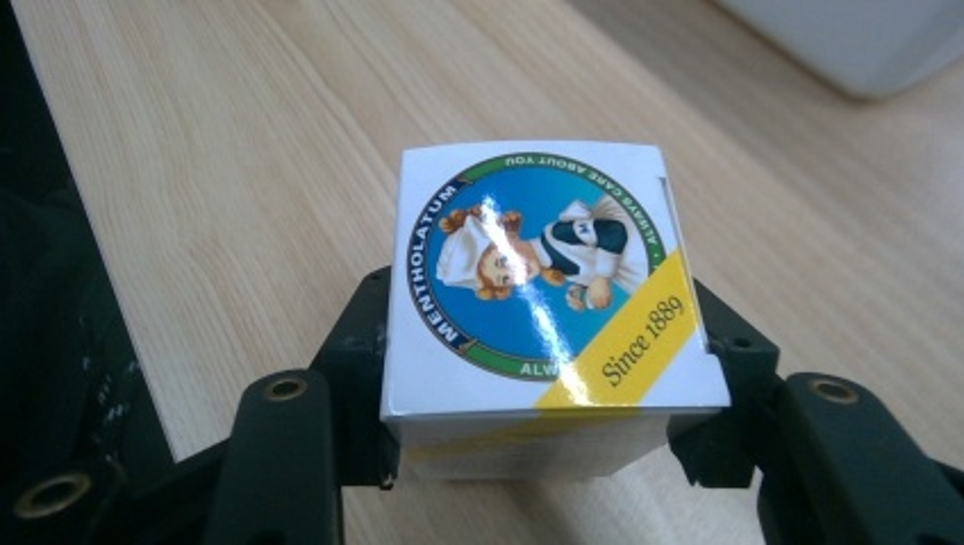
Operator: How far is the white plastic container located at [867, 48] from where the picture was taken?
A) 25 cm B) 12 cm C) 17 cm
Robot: C
